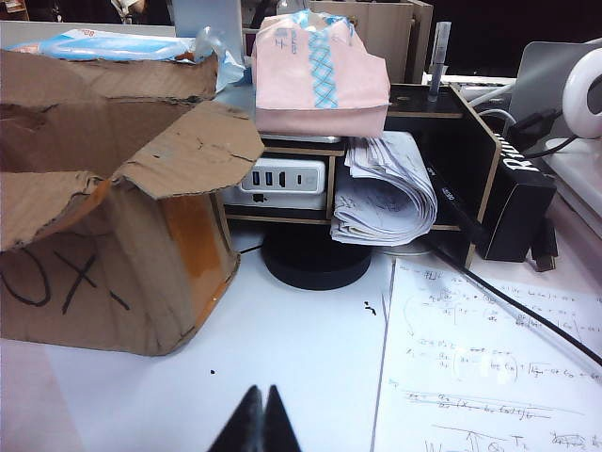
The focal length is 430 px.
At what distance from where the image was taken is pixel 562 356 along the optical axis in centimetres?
30.7

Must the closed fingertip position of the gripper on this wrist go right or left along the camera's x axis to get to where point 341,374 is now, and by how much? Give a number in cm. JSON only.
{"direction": "right", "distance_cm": 3.3}

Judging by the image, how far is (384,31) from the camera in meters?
0.524

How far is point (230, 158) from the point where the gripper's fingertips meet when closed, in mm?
168

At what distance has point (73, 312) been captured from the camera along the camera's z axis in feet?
0.926

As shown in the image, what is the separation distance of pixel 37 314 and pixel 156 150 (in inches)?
6.00

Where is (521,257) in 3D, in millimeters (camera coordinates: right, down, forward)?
(202, 31, 404)

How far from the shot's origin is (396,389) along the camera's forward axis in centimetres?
27.8

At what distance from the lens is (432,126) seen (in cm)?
42.6

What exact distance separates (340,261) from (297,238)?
1.96 inches

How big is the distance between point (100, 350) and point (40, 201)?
5.41 inches

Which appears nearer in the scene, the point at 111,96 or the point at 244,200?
the point at 111,96

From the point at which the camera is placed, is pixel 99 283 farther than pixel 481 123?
No

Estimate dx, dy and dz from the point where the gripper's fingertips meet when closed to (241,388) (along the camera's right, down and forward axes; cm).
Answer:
(-3.3, 6.7, 17.9)

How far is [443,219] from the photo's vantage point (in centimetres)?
37.9

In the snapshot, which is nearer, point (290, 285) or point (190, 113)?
point (190, 113)

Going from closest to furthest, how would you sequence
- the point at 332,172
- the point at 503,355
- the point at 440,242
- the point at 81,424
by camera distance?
1. the point at 81,424
2. the point at 503,355
3. the point at 332,172
4. the point at 440,242

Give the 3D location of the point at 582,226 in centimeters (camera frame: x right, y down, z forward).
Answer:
(30.6, 0.2, 47.6)

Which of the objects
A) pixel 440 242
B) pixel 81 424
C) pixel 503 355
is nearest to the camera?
pixel 81 424

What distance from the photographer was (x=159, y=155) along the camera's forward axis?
0.228m

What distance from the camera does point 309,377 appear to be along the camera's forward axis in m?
0.284

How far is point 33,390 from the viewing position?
26.8cm

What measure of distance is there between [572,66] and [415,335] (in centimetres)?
42.6

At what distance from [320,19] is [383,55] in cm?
15.7

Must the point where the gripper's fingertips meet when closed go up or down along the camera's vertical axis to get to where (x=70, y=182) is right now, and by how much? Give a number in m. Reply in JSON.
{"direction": "up", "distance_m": 0.058}

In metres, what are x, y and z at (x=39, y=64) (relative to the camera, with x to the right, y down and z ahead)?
(-0.213, -0.128, 0.342)

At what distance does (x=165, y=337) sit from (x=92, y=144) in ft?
0.517
